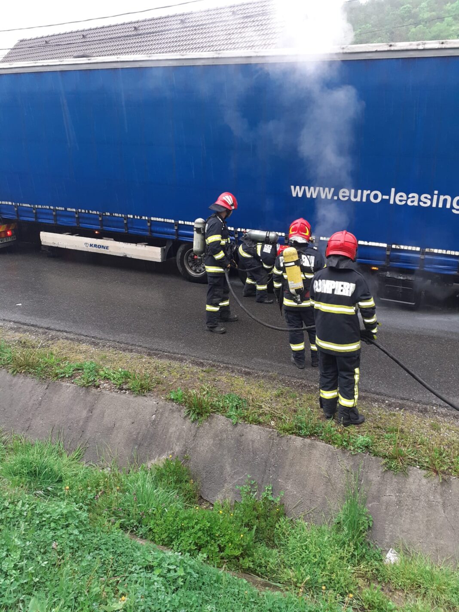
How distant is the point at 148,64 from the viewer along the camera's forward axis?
27.7ft

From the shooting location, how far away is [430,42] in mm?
6500

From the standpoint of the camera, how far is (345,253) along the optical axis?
428cm

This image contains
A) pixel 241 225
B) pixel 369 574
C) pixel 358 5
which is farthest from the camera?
pixel 358 5

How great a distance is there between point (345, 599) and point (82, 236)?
899 cm

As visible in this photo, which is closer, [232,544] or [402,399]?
[232,544]

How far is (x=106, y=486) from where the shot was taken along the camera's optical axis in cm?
420

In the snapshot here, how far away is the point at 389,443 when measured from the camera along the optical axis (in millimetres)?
4184

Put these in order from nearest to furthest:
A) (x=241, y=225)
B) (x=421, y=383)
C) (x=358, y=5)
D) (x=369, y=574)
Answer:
(x=369, y=574)
(x=421, y=383)
(x=241, y=225)
(x=358, y=5)

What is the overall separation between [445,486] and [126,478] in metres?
2.51

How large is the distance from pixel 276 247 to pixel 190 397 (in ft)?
13.0

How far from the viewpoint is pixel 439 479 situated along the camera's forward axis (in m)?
3.83

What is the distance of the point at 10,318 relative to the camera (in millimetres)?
7516

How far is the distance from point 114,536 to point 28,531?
55 cm

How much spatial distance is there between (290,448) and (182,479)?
95 cm

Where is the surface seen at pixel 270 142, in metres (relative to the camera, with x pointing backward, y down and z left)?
(-7.80, -2.52, -0.64)

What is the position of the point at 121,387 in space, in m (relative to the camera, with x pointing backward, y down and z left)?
(-5.27, 0.85, 1.12)

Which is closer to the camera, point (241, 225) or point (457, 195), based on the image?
point (457, 195)

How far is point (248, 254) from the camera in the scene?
8.31m

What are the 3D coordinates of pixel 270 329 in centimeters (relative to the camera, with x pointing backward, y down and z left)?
(-729, 34, -59)

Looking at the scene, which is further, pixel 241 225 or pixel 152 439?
pixel 241 225

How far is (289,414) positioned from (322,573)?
1496mm

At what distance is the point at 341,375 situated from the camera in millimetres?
4422
